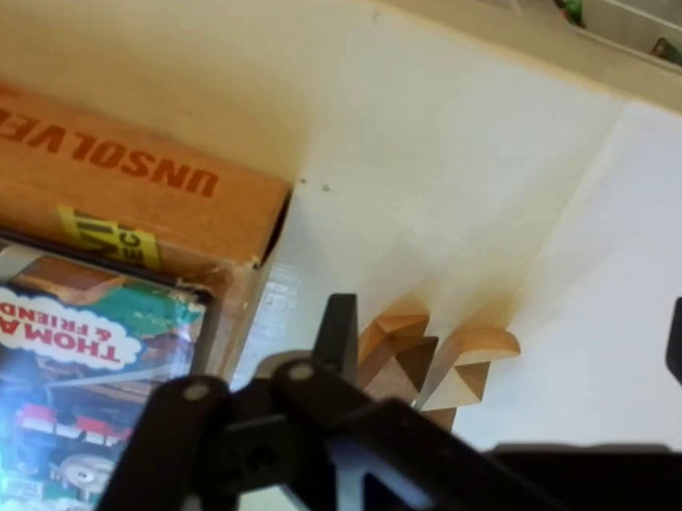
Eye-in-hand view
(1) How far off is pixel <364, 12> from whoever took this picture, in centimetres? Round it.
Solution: approx. 19cm
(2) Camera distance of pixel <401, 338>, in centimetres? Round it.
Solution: approx. 25cm
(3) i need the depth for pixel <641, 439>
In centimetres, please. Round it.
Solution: approx. 31cm
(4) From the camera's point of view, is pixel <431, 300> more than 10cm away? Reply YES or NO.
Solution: YES
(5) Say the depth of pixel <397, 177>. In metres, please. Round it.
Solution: approx. 0.22m
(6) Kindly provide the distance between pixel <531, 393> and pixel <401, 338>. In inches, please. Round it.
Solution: approx. 4in
